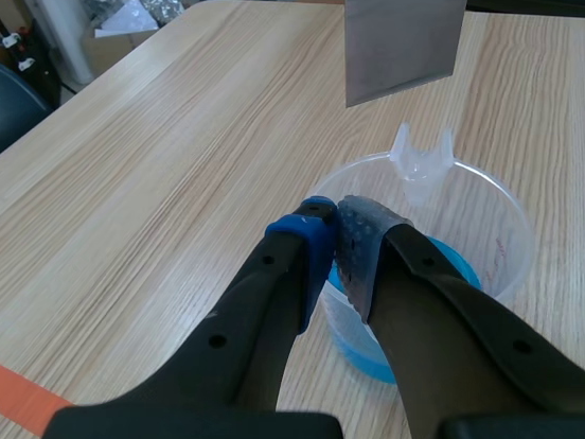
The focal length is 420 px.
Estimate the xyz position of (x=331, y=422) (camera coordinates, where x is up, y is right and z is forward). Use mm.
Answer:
(-23, 4, 48)

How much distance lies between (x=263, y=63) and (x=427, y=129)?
207 millimetres

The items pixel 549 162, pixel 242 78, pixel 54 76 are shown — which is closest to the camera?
pixel 549 162

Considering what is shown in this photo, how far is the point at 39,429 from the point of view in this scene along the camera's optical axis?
0.216 metres

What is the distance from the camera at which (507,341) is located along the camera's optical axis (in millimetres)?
68

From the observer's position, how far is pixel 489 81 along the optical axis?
15.28 inches

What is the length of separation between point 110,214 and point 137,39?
1.880 meters

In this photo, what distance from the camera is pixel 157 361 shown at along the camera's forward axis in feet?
0.772

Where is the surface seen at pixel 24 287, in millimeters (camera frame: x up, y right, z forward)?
(-47, -182, 283)

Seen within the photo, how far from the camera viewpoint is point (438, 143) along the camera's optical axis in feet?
1.098

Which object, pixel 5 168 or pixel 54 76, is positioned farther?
pixel 54 76

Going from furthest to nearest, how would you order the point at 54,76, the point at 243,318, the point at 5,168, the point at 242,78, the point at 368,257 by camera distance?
1. the point at 54,76
2. the point at 242,78
3. the point at 5,168
4. the point at 368,257
5. the point at 243,318

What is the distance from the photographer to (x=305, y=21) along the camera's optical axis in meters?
0.521

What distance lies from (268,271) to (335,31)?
0.473 meters

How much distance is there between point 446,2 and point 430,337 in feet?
0.487

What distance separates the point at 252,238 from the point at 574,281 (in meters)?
0.200

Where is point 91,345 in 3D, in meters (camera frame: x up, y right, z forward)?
(-0.075, -0.119, 0.247)

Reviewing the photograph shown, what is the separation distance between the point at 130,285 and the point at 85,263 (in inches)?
1.75

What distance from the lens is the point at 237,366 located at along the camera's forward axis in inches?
2.56

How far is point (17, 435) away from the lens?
216mm

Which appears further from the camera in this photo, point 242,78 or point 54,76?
point 54,76

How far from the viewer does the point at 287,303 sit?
9.5 centimetres

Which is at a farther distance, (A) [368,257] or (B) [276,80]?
(B) [276,80]
